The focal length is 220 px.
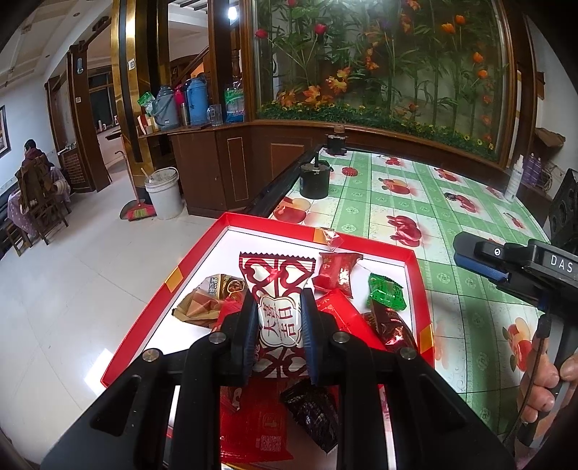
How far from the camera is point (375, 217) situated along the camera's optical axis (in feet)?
1.177

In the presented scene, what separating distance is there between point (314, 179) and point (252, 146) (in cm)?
119.2

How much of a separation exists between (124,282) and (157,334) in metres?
1.377

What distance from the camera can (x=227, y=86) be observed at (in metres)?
1.272

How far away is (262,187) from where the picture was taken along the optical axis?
162.7 cm

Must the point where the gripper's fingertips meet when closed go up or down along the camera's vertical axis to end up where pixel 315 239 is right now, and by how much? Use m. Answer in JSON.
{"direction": "up", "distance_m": 0.032}

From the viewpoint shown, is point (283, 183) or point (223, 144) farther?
point (223, 144)

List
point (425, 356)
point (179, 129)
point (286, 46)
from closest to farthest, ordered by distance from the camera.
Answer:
point (425, 356)
point (286, 46)
point (179, 129)

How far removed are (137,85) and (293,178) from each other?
185.0 cm

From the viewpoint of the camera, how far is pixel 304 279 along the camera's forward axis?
0.117 metres

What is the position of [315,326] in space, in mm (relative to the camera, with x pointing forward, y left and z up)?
(84, -15, -36)

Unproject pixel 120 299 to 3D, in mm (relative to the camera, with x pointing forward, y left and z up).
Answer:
(1095, 981, -384)

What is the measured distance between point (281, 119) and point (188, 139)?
0.667 m

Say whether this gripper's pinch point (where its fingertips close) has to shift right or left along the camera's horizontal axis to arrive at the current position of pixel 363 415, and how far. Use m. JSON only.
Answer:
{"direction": "right", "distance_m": 0.022}

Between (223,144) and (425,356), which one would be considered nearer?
(425,356)

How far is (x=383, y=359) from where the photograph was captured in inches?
2.63

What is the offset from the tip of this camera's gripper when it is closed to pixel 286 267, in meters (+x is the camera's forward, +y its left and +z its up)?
(-0.012, -0.005, 0.019)

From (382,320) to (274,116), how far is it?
1441mm

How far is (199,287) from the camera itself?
18.9cm

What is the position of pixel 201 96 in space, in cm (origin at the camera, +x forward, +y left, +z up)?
(127.2, 53.6, 98.5)

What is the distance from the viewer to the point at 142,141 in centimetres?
158.5

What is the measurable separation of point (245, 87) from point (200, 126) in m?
0.404

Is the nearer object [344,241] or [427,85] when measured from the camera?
[344,241]

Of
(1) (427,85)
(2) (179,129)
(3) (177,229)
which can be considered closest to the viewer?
(1) (427,85)

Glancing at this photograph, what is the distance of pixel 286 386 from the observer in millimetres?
132

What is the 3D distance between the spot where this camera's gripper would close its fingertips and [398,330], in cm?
10.7

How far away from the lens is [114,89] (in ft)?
4.362
